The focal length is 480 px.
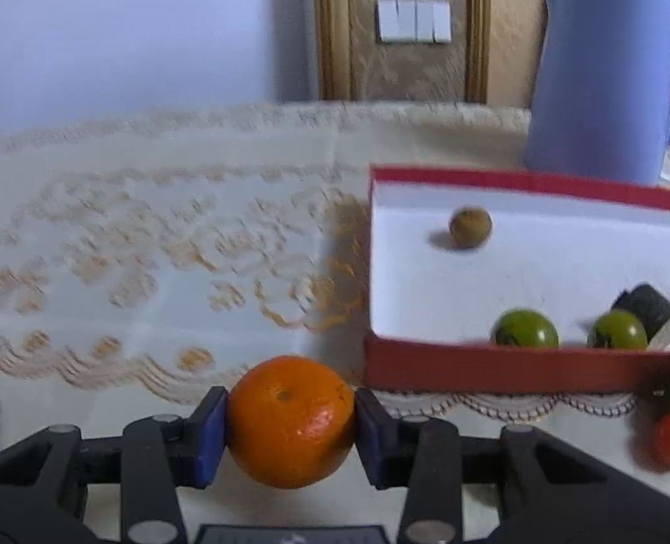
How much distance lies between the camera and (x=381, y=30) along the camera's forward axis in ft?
2.983

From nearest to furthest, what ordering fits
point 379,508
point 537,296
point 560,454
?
point 560,454 < point 379,508 < point 537,296

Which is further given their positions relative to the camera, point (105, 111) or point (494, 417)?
point (105, 111)

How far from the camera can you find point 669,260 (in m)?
0.305

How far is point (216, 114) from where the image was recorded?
60.4 centimetres

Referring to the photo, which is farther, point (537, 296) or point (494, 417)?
point (537, 296)

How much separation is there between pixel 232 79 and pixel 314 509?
0.981 m

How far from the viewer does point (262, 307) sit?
268mm

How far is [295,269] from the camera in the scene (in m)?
0.298

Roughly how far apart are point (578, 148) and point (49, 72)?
1.008m

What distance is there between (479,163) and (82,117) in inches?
34.45

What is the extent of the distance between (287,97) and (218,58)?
182 mm

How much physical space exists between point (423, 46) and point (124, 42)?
65.0 centimetres

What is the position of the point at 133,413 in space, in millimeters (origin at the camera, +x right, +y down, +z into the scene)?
(-94, 66, 200)

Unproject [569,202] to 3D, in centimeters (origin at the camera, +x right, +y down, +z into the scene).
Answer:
(18.9, -5.6, 34.6)

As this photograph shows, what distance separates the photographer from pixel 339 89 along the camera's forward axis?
0.949 m

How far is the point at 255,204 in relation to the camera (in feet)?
1.232

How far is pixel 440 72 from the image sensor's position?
39.15 inches

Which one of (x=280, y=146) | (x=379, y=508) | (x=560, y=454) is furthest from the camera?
(x=280, y=146)

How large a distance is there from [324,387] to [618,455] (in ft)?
0.494

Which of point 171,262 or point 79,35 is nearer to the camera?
point 171,262

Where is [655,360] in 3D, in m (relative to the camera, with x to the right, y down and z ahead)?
(0.155, 0.041, 0.187)

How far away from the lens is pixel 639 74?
0.334 metres
